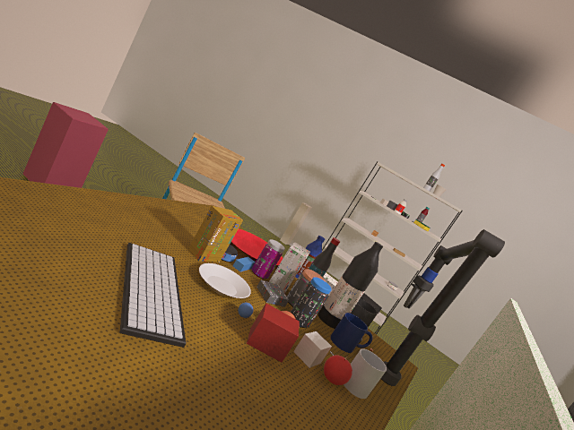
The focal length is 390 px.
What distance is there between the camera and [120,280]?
0.883m

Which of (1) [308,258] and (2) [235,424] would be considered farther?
(1) [308,258]

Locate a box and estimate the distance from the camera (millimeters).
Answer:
(273, 293), 1193 millimeters

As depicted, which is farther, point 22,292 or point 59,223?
point 59,223

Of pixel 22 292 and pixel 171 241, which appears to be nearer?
pixel 22 292

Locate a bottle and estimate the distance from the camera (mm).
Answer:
(351,286), 1237 mm

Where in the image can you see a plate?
(224,281)

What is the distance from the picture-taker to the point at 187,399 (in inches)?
26.59

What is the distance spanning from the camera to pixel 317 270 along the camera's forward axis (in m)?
1.370

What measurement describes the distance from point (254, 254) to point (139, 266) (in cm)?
58.7

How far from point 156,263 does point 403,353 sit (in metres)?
0.730

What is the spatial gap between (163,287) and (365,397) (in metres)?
0.573

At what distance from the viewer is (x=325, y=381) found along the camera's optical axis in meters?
0.959

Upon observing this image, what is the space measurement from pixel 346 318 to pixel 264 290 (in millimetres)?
264

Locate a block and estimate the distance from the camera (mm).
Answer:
(243, 264), 1278 mm

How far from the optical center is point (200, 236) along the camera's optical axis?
1199 millimetres

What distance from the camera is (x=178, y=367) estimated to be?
0.732 m

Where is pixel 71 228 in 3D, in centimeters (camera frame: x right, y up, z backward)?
(-53.9, -3.5, -97.0)

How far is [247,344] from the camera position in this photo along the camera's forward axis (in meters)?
0.922

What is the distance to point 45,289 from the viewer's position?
73.1cm

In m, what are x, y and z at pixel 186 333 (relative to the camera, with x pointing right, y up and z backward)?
(-0.217, -0.256, -0.836)
